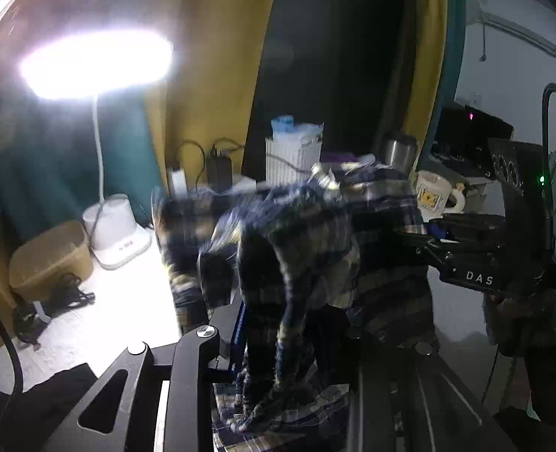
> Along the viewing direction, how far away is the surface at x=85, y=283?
9.8 in.
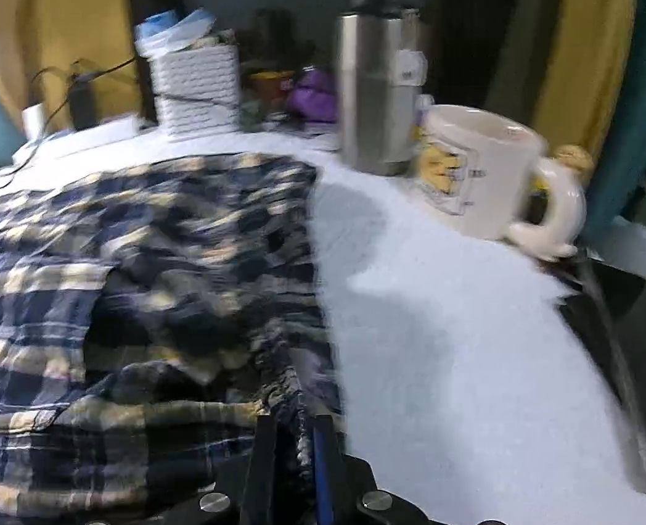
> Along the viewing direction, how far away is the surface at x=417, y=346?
7.3 in.
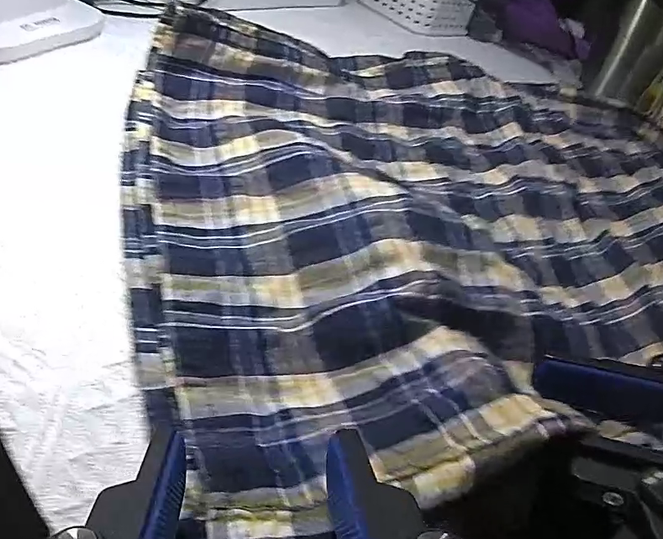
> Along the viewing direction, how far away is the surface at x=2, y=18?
10.5 in.
